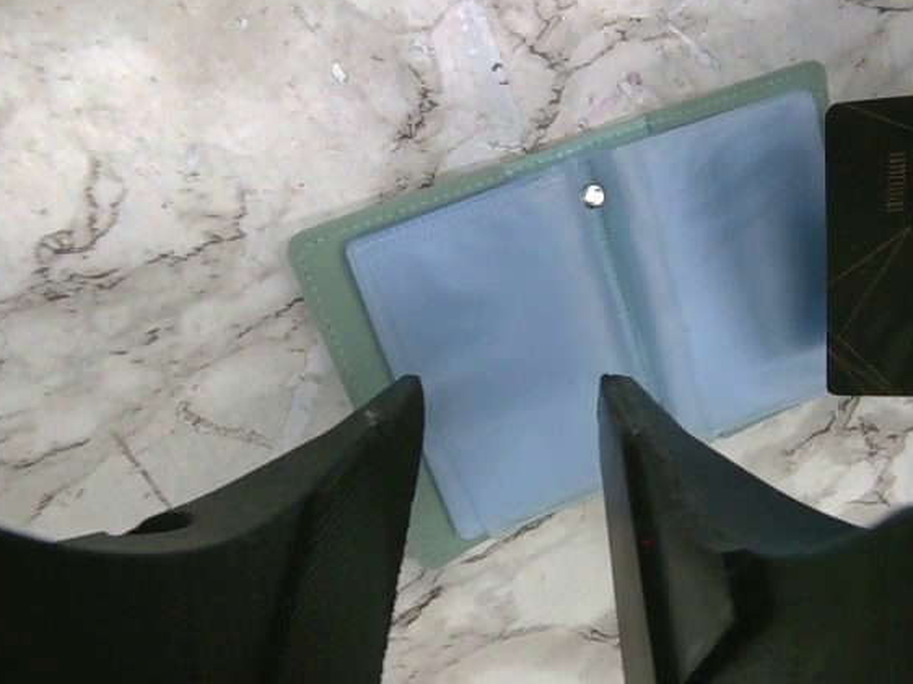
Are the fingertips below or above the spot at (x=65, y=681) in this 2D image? above
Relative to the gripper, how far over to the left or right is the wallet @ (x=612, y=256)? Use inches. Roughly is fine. right 1 in
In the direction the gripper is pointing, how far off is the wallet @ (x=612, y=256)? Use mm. roughly 56 mm
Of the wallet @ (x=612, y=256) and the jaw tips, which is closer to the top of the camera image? the wallet @ (x=612, y=256)
